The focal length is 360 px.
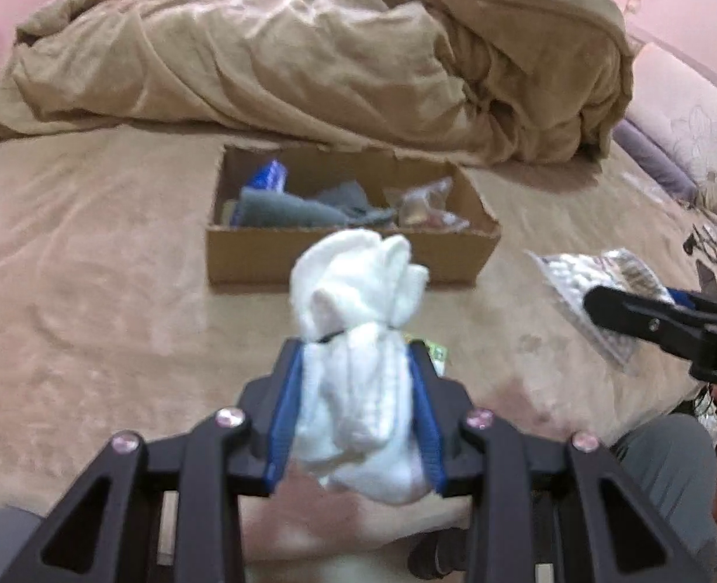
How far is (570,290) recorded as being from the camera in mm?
155

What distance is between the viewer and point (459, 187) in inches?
14.64

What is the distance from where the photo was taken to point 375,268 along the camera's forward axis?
117 millimetres

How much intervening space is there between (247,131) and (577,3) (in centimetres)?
51.1

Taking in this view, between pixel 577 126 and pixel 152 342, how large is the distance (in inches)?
32.08

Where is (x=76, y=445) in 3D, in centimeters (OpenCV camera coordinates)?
(-20.0, 11.6, 18.1)

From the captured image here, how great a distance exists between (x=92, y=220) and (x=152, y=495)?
35.4 cm

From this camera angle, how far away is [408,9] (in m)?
0.418

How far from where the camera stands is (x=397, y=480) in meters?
0.089

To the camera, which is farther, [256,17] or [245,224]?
[256,17]

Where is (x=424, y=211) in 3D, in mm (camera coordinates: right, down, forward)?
(63, -75, 332)

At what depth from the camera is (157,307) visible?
26.2 cm

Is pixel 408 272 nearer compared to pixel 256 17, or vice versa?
pixel 408 272

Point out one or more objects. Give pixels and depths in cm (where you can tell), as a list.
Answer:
- small green packet (437, 353)
- pillow (700, 137)
- crumpled tan duvet (326, 55): 40.4 cm
- open cardboard box (253, 259): 27.1 cm

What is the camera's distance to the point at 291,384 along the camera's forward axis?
0.098 m

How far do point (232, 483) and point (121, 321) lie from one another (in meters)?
0.241

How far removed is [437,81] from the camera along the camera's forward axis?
0.438m

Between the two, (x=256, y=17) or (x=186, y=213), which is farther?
(x=256, y=17)
